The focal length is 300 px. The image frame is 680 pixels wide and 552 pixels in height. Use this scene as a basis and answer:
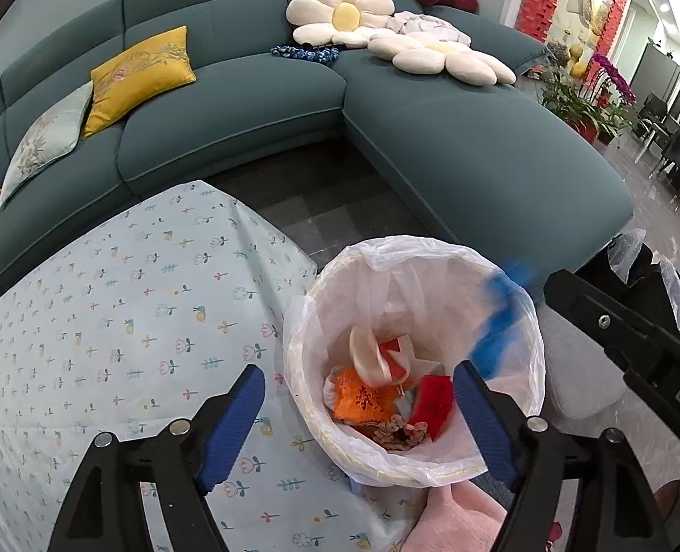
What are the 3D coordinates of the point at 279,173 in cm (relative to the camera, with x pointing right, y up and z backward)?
(-23.5, 39.3, -107.8)

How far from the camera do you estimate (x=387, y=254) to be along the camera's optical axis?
30.7 centimetres

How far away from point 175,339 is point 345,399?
0.722 ft

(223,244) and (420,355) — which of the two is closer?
(223,244)

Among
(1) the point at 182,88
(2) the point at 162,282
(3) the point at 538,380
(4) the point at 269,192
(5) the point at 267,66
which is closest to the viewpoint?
(3) the point at 538,380

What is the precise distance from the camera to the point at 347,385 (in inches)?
14.67

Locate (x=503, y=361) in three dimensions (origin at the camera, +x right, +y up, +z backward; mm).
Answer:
(187, -98, -296)

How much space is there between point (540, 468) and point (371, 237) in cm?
89.2

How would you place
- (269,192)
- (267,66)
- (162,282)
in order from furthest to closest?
1. (269,192)
2. (267,66)
3. (162,282)

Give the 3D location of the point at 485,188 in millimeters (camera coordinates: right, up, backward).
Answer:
(271, 166, -494)

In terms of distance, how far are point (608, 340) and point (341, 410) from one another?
0.332 meters

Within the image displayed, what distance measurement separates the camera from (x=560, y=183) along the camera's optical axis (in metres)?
0.509

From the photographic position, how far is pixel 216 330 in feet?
0.936

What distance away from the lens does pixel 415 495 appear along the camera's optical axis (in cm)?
26.6

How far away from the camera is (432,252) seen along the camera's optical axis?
30.4cm

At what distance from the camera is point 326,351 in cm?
39.3

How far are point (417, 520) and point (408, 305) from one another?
0.885ft

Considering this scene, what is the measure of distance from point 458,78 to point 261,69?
0.600 metres

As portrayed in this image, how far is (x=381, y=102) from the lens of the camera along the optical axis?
67.6 centimetres

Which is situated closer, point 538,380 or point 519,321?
point 538,380

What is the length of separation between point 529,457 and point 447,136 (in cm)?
63.7

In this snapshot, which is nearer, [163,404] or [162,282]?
[163,404]

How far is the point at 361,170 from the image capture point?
1.099m
